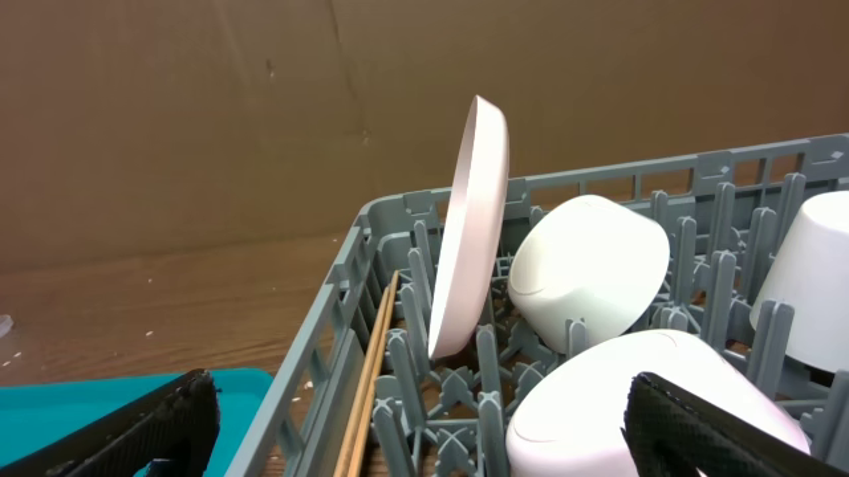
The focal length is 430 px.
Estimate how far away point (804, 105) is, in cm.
54.0
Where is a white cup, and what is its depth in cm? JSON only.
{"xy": [805, 282], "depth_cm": 23.7}
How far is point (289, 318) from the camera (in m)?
0.469
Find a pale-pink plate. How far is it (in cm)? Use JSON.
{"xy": [479, 187], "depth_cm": 22.2}
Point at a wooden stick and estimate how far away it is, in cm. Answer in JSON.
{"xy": [388, 302], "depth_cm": 41.8}
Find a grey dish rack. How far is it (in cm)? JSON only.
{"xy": [726, 219], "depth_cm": 37.0}
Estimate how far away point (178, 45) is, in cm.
56.2
